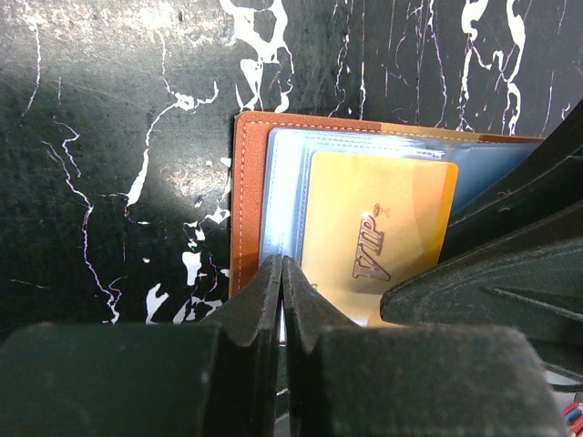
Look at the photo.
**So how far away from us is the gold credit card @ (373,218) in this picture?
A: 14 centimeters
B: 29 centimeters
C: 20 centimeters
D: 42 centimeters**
A

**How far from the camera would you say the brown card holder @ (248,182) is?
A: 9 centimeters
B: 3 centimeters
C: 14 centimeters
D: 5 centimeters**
C

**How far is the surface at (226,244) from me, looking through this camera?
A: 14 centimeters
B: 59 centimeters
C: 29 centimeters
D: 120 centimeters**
A

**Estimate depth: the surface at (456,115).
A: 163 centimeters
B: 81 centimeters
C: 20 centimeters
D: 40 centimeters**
C

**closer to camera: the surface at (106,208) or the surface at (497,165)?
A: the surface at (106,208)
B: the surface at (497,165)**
A

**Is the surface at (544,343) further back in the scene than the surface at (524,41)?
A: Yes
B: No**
B

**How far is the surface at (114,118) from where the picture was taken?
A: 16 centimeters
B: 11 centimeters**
B

